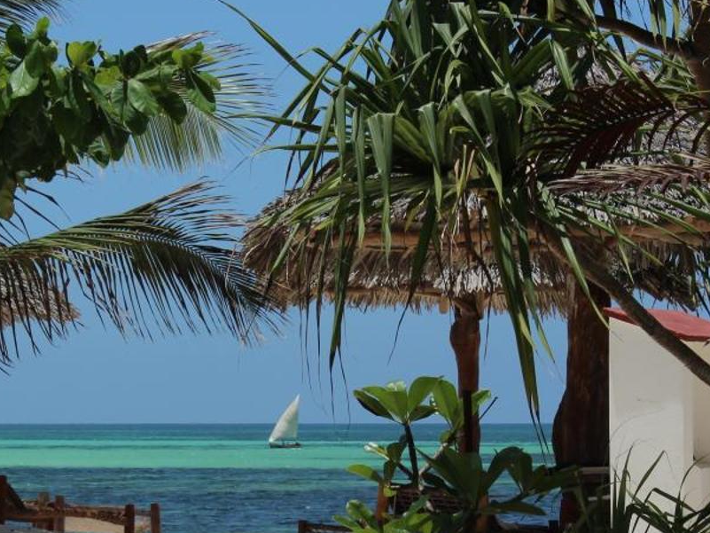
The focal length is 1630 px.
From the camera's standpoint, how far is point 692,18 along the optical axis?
7265mm

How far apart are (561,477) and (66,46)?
209 inches

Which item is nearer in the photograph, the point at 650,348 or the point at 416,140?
the point at 416,140

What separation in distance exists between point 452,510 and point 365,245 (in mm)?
5027

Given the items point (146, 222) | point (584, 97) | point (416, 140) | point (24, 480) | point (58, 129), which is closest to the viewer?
point (584, 97)

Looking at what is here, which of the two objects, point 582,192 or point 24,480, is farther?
point 24,480

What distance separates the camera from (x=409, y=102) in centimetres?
675

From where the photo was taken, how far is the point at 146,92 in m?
8.83

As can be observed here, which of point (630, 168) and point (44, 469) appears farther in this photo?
point (44, 469)

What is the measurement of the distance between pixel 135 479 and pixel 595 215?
4902cm

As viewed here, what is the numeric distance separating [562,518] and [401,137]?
679 centimetres

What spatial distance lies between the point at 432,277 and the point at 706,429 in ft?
21.5

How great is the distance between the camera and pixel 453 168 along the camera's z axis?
6.56m

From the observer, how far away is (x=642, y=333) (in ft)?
32.1

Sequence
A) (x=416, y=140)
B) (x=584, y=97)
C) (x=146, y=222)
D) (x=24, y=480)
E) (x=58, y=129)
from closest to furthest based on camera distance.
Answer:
(x=584, y=97) → (x=416, y=140) → (x=58, y=129) → (x=146, y=222) → (x=24, y=480)

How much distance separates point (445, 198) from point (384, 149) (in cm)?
51

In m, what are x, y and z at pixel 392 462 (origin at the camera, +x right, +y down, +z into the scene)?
(0.10, 0.55, 4.60)

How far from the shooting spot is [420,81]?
6782 millimetres

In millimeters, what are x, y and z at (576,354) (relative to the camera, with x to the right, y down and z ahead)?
(2079, 836, 15698)

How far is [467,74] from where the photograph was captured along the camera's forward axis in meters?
6.63

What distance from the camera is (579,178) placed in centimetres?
582

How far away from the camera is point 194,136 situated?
1542 centimetres

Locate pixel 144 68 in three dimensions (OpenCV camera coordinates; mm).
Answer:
(-1173, -1099, 9091)
